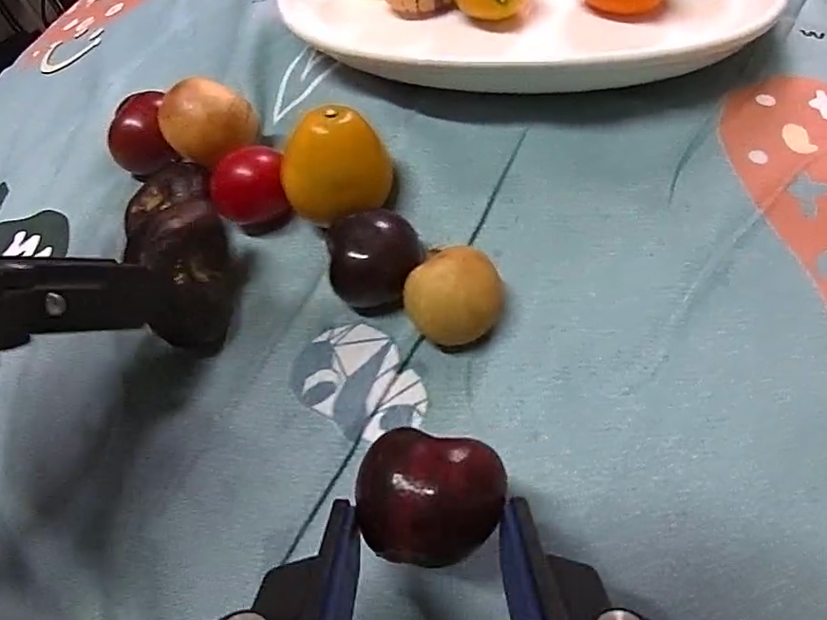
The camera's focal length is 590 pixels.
the dark red fruit at (428, 497)/the plate at (644, 51) closer to camera:
The dark red fruit.
the dark red fruit at (428, 497) grasp width:
30 mm.
